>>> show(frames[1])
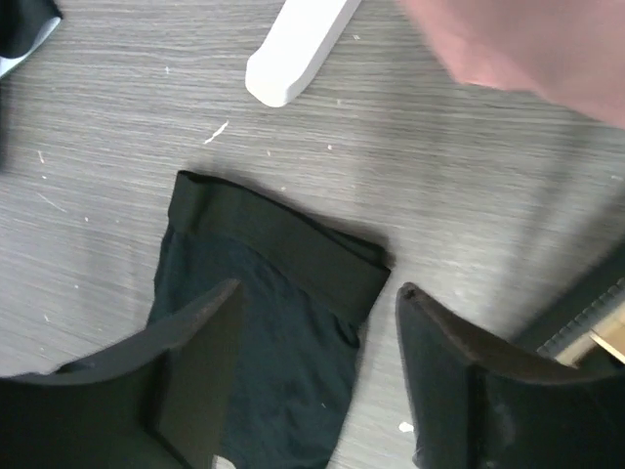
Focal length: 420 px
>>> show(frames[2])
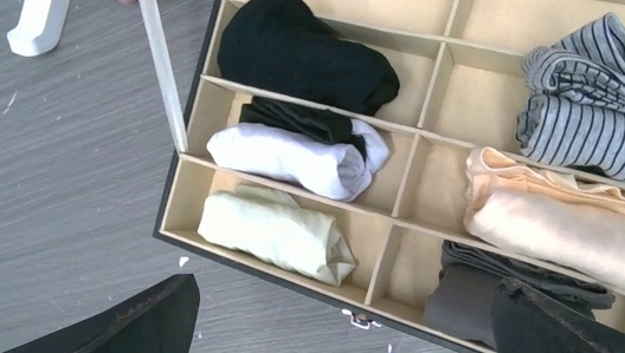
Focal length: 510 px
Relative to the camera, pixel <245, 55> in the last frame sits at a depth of 33.9 cm.
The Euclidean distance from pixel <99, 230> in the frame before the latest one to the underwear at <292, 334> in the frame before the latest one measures 19.4 cm.
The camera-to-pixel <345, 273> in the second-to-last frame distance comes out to 26.2 cm.
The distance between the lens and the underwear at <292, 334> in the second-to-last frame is 29.7 cm.
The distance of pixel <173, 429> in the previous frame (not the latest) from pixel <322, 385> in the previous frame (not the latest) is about 22.8 cm.
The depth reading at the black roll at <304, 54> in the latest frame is 32.3 cm.
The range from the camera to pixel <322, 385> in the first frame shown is 29.7 cm.
